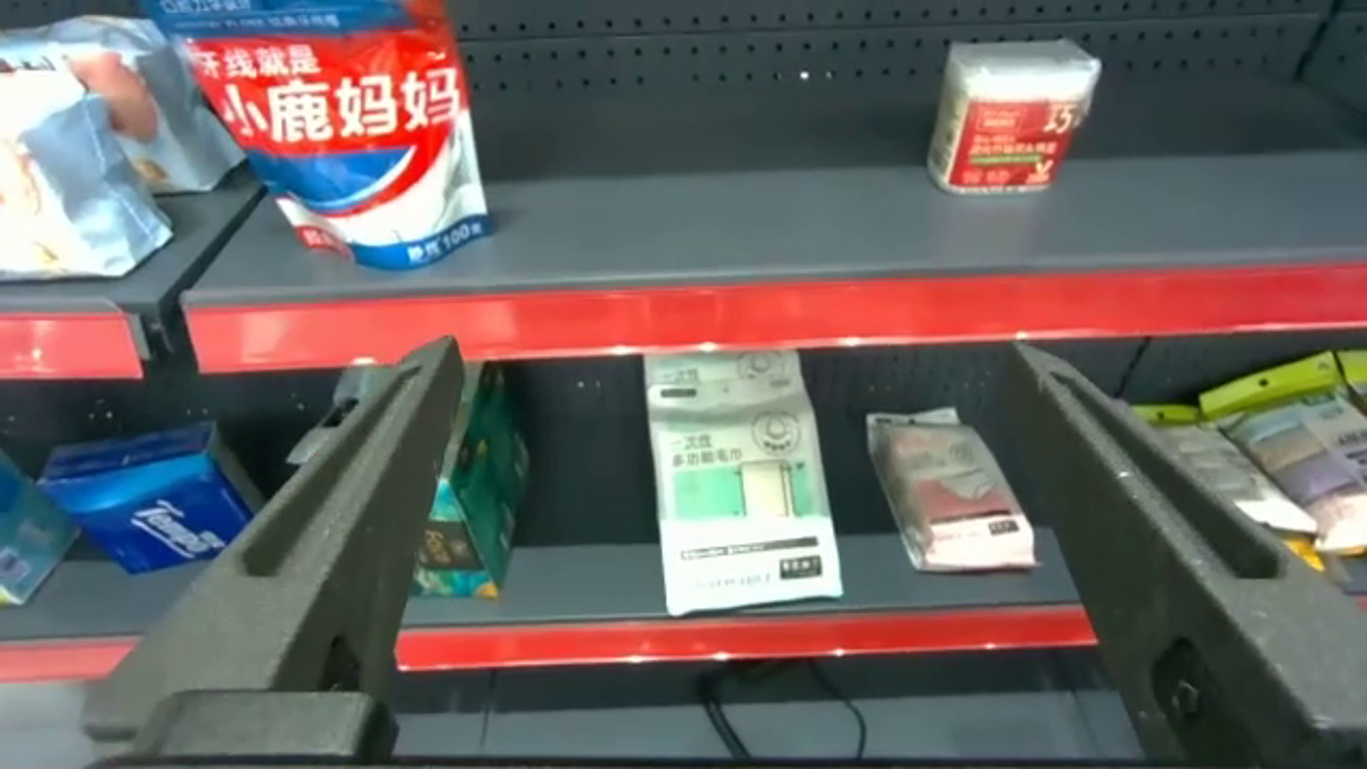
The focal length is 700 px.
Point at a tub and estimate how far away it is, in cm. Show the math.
Pixel: (1011, 118)
Edges: (1014, 41), (1014, 191)
Apparent size = 191 − 41 = 150 px
Physical size ≈ 9.7 cm
Depth = focal length × physical size ÷ apparent size = 700 × 9.7 ÷ 150 = 45.3 cm
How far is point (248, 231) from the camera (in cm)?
49.4
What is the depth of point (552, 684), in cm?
104.9
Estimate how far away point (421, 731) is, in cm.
100.3
